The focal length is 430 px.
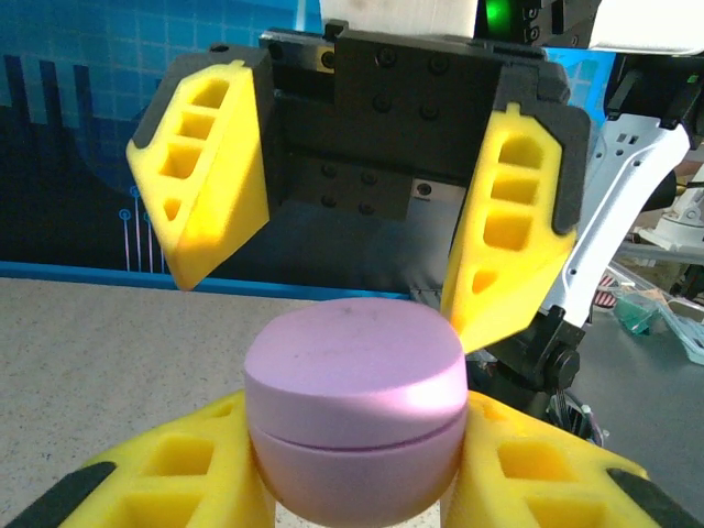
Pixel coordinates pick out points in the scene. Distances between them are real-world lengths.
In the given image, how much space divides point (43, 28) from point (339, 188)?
621 millimetres

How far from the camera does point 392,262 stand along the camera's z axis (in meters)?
0.73

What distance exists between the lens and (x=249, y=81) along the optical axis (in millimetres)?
125

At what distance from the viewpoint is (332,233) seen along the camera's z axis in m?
0.70

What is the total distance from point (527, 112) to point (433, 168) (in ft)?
0.15

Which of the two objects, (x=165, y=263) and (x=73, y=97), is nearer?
(x=73, y=97)

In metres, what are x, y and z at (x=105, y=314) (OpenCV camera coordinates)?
(-0.328, 0.067, 0.565)

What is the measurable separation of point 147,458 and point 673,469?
0.56m

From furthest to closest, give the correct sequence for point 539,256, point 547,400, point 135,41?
point 135,41
point 547,400
point 539,256

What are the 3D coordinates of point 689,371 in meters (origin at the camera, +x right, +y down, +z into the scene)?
(0.502, 0.161, 0.630)

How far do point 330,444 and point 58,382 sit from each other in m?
0.49

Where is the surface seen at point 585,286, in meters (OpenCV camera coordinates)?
(0.215, 0.021, 0.390)

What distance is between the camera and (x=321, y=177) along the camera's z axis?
168 millimetres

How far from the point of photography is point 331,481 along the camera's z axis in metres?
0.07

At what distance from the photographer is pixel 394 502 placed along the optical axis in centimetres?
7.0

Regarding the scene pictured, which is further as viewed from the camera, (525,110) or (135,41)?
(135,41)

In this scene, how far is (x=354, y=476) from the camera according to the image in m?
0.07

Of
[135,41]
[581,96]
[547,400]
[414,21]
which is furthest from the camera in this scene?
[581,96]

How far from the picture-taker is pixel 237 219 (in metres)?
0.13

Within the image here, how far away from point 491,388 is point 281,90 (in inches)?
15.56

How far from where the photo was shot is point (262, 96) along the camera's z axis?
0.14 meters

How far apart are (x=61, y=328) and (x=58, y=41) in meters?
0.38

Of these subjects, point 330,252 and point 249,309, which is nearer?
point 249,309
